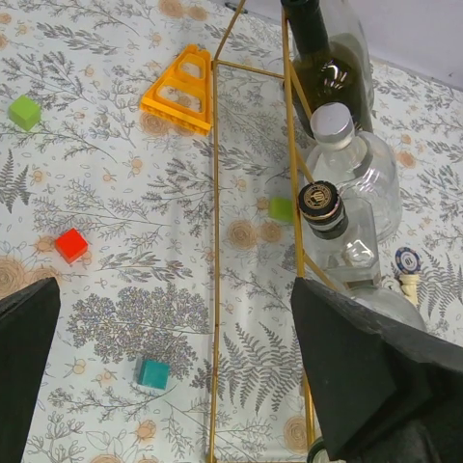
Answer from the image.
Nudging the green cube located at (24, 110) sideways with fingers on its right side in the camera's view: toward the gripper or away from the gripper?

away from the gripper

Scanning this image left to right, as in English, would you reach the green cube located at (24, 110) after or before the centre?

before

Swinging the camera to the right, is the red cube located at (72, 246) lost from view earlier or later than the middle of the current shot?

earlier

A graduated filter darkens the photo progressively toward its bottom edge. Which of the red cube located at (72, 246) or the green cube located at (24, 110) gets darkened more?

the red cube

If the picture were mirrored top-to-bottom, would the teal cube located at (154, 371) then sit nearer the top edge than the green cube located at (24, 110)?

yes

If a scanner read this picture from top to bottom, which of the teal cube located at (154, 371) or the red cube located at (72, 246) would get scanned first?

the red cube

